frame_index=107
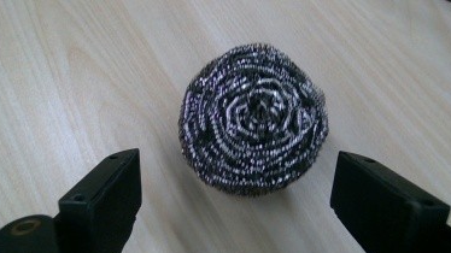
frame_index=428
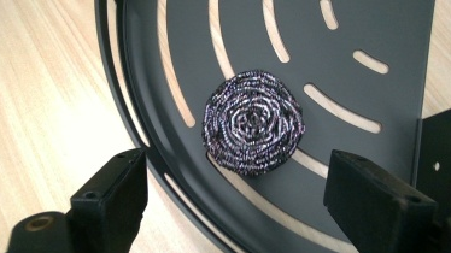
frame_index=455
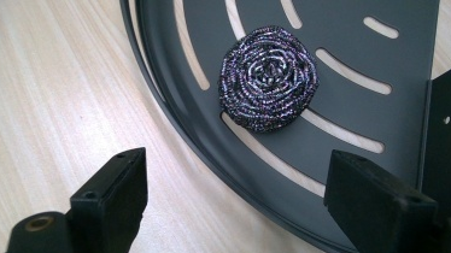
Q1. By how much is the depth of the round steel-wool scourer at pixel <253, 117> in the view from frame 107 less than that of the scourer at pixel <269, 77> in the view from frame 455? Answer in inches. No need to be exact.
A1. 2 inches

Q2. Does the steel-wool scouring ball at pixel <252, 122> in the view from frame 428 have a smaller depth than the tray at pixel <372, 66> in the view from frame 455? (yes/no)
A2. yes

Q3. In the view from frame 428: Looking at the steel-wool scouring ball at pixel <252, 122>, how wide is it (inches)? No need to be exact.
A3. 2 inches

